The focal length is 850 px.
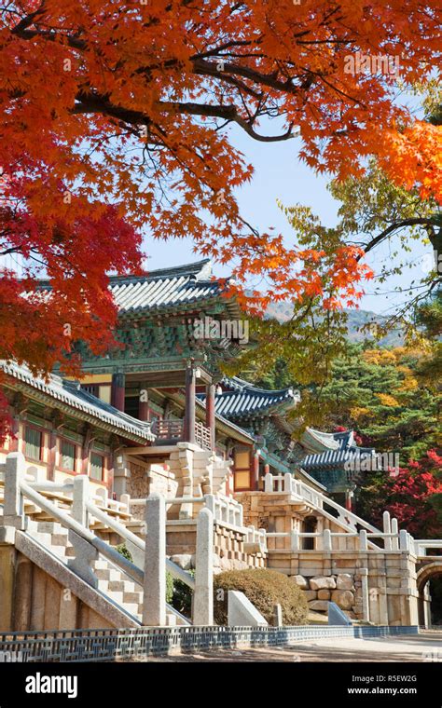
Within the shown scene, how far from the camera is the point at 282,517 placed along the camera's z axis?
36.1 m

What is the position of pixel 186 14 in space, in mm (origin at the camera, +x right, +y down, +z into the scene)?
(-339, -3293, 8273)

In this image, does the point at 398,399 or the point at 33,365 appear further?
the point at 398,399

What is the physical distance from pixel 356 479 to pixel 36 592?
41421 mm

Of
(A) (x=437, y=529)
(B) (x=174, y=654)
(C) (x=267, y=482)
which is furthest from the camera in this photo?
(A) (x=437, y=529)

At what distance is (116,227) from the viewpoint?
1292 cm

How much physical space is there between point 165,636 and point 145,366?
19690 millimetres

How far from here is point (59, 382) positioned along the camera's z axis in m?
25.9

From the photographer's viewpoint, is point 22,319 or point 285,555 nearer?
point 22,319

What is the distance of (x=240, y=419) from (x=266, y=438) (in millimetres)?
2199

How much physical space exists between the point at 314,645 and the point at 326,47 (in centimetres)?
982

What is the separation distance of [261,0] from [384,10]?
3.82 ft

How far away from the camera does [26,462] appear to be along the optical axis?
23297 mm

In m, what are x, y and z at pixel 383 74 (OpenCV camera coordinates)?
(1.69, -2.91, 8.88)

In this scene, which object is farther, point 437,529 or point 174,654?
point 437,529

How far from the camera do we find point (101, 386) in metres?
30.7

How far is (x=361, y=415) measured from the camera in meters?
59.0

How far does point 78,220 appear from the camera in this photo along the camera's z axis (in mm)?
12516

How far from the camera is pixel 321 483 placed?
54.2 metres

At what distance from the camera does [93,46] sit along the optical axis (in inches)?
323

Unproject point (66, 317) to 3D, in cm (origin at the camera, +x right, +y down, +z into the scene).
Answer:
(-227, -54, 1256)

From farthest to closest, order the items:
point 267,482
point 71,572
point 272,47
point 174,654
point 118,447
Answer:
1. point 267,482
2. point 118,447
3. point 71,572
4. point 174,654
5. point 272,47

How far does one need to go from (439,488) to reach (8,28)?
42173 mm
